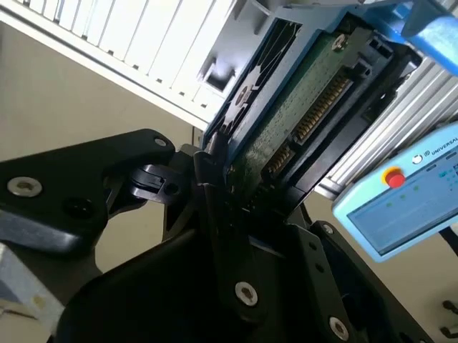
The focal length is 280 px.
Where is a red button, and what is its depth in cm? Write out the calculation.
Location: (395, 179)
Edges: (387, 184), (402, 174)
Span in the image = √((402 − 387)² + (184 − 174)²) = 18 px
True span ≈ 2.9 cm
Depth = focal length × true span / span in the image = 280 × 2.9 / 18 = 45.1 cm
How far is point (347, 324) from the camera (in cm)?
7.3
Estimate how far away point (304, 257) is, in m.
0.089
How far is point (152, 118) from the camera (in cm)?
133.5
